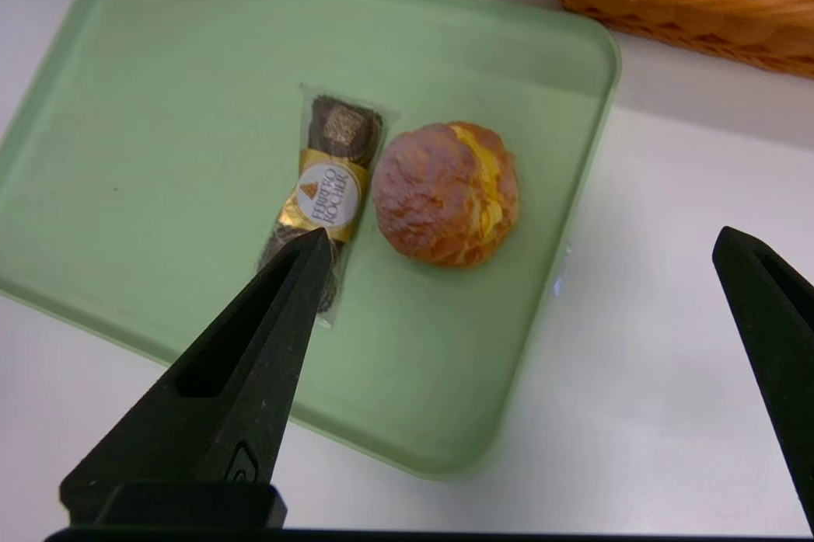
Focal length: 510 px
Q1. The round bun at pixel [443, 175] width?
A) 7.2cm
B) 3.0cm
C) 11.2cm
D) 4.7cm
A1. A

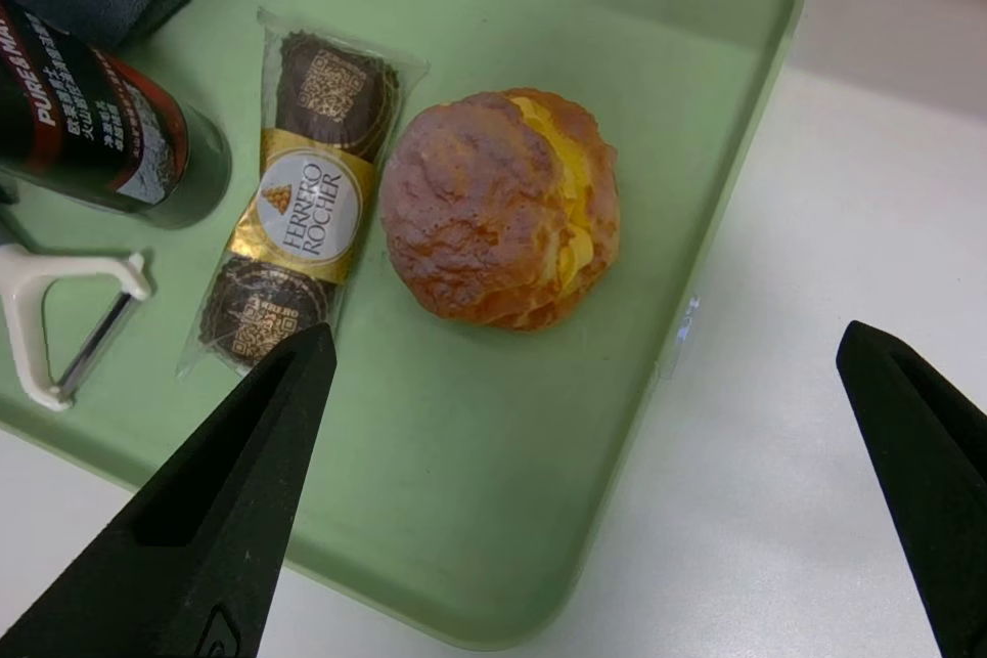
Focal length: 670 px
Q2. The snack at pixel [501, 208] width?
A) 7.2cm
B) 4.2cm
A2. A

